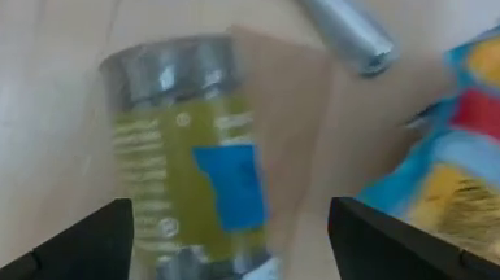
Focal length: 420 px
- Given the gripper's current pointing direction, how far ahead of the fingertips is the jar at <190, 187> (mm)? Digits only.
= 8
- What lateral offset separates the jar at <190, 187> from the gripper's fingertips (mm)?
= 13 to the left
